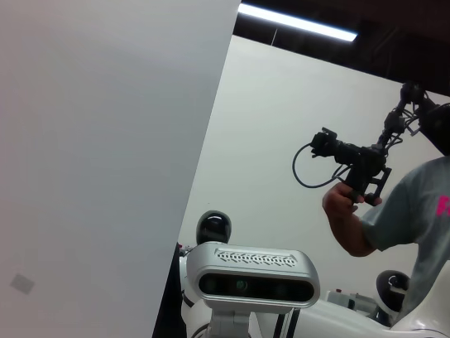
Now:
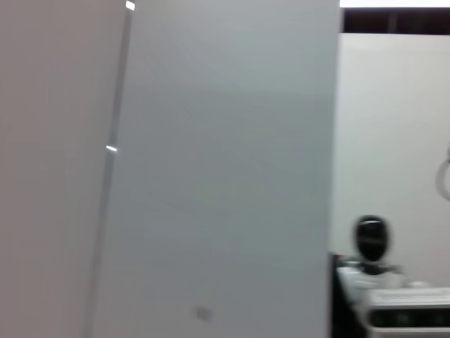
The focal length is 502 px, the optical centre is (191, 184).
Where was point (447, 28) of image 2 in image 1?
[321, 53]
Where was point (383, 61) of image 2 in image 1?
[262, 70]
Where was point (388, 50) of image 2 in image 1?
[268, 61]
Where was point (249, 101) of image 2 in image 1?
[135, 65]
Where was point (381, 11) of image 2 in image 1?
[267, 23]
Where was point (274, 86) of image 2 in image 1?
[164, 55]
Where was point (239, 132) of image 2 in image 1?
[119, 97]
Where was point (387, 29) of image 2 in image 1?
[269, 42]
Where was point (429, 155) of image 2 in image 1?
[287, 166]
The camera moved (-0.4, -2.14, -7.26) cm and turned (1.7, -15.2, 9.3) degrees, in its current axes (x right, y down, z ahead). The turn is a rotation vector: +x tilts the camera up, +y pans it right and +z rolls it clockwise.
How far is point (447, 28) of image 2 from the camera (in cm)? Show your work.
Match in image 1: (321, 53)
Lens distortion: small
Corrected for the turn = (321, 53) rotated by (-1.7, 15.2, -9.3) degrees = (450, 23)
Disparity in y = 23 - 28 = -5 px, too small to triangulate
Depth by eye ~ 429.2 cm
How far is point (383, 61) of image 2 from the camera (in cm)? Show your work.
Match in image 1: (262, 70)
Lens distortion: small
Corrected for the turn = (262, 70) rotated by (-1.7, 15.2, -9.3) degrees = (385, 56)
Disparity in y = 56 - 61 = -5 px, too small to triangulate
Depth by eye ~ 342.4 cm
